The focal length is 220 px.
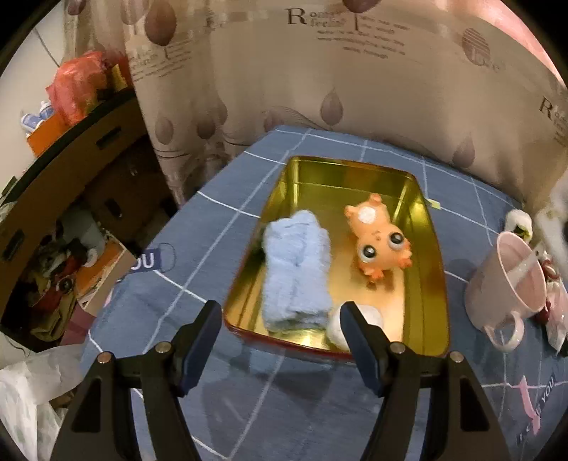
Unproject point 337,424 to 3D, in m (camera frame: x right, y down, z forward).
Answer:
(0.046, 0.144, 0.126)

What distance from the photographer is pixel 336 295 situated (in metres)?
0.205

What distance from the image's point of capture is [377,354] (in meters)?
0.068

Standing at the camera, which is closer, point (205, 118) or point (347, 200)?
point (347, 200)

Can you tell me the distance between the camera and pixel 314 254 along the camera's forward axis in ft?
0.639

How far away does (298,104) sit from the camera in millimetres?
410

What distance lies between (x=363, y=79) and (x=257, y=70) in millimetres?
224

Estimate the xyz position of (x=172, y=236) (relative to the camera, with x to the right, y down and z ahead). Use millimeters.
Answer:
(-139, -10, 258)

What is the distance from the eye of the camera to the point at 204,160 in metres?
0.634

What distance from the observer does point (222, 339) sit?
0.597 ft

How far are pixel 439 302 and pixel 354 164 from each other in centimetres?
20.3

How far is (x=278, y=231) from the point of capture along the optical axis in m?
0.208

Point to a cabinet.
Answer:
(71, 170)

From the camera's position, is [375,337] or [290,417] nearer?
[375,337]

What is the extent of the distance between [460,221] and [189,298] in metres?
0.389

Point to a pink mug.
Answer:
(507, 285)

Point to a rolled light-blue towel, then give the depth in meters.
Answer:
(296,273), 0.186 meters

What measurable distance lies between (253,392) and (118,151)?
2.321ft

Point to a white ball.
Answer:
[368,317]

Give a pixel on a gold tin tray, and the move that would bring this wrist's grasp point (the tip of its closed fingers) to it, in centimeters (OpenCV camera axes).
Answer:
(408, 184), offset (17.6, -11.7, 12.3)

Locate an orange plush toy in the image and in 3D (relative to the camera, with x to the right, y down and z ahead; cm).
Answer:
(380, 244), at (9.4, 0.0, 18.8)

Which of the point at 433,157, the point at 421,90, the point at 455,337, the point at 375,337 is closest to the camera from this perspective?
the point at 375,337

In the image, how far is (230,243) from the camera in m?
0.256
